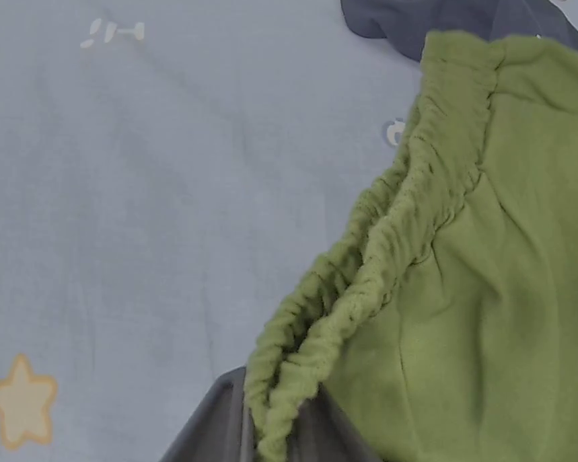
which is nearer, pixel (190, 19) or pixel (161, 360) pixel (161, 360)
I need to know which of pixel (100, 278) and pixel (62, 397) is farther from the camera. pixel (100, 278)
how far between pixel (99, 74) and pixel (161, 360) 17.8cm
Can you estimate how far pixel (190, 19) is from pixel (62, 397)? 24.8cm
